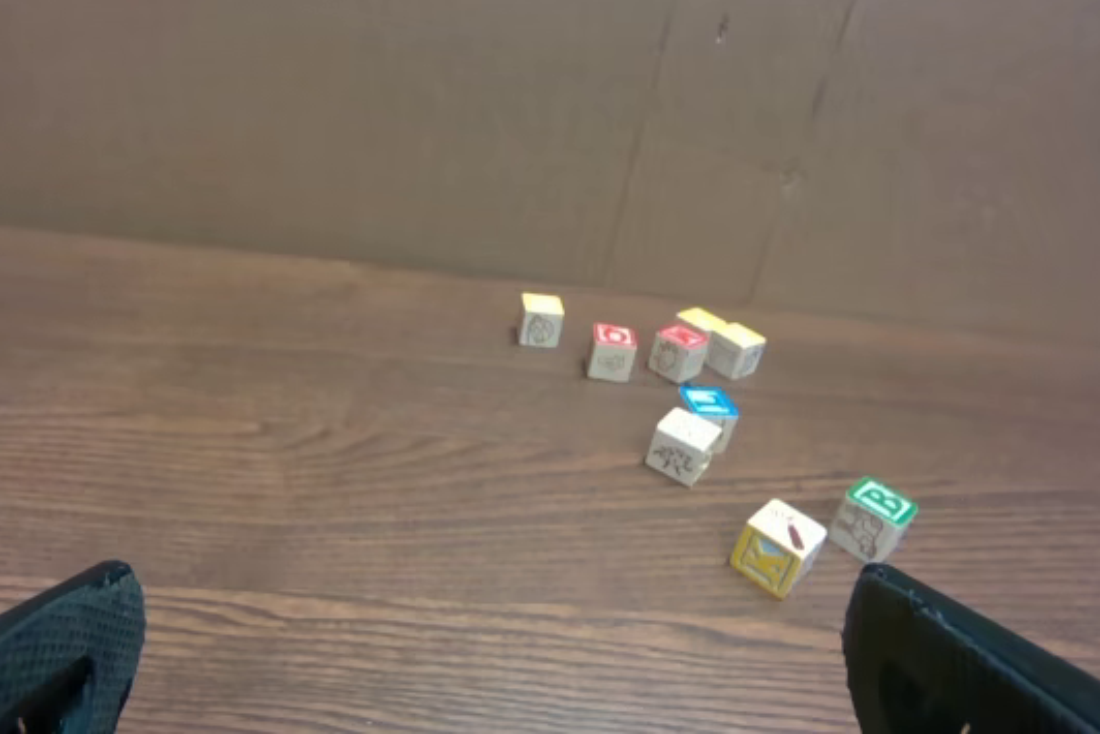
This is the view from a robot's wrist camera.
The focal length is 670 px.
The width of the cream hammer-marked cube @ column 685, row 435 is 3.3 cm.
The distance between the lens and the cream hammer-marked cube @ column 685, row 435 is 38.6 cm.
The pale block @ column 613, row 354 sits 47.5 cm from the camera.
